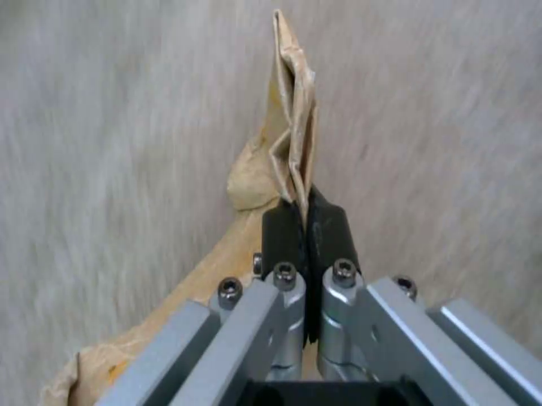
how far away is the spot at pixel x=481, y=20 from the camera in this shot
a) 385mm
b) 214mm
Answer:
b) 214mm
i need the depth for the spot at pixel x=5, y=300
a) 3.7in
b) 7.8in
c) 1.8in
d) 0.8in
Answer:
b) 7.8in
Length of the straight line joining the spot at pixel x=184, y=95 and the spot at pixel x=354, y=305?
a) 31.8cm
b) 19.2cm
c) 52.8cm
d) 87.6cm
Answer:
b) 19.2cm
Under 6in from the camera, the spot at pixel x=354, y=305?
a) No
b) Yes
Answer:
b) Yes
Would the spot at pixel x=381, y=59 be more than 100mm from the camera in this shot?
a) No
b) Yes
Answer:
b) Yes
